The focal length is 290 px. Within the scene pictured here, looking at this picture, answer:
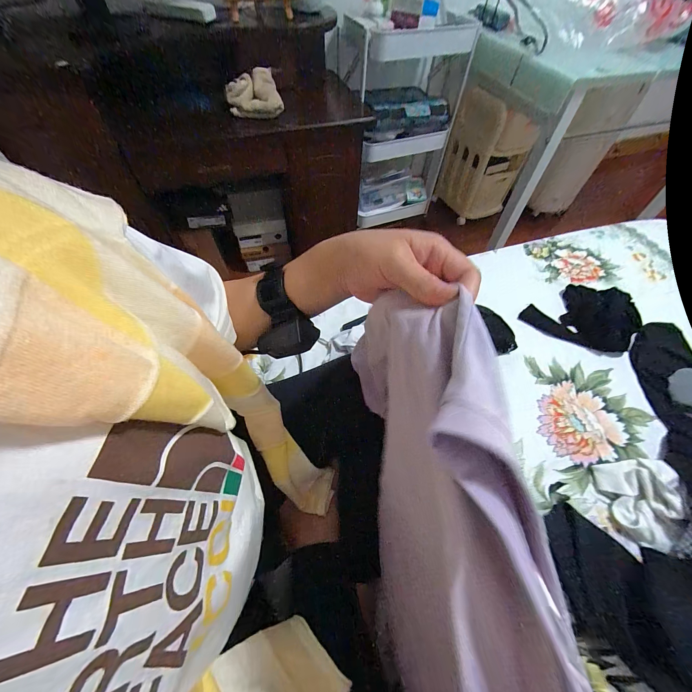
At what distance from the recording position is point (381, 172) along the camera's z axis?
1.38m

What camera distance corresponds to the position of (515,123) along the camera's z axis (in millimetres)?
1203

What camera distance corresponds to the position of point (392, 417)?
0.908ft

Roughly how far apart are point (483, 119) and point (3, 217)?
160.9 centimetres

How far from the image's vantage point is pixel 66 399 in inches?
4.76

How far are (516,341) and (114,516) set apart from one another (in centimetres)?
70.1

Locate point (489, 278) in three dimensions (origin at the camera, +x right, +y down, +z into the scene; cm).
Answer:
(35.6, -16.8, 72.7)

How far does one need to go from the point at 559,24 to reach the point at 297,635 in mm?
1594

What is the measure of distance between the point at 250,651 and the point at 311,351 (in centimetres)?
45.0

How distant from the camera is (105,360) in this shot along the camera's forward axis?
135mm

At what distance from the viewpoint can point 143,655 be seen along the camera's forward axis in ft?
0.53

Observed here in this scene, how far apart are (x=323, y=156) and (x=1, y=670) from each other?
4.508 ft

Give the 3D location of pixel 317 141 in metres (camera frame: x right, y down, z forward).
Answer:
(-0.105, -0.745, 1.070)

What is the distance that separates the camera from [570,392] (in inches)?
23.22

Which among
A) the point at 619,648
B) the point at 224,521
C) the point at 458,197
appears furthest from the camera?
the point at 458,197

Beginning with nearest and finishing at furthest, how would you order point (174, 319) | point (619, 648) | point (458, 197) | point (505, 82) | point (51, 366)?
1. point (51, 366)
2. point (174, 319)
3. point (619, 648)
4. point (505, 82)
5. point (458, 197)

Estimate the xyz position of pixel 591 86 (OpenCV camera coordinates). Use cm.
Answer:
(71.1, -75.0, 84.9)

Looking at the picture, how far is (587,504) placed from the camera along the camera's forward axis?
1.605ft

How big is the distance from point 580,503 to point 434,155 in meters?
1.53

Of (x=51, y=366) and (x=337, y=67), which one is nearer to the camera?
(x=51, y=366)

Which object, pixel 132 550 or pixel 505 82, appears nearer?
pixel 132 550

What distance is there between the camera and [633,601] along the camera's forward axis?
16.17 inches

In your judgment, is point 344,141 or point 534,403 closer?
point 534,403
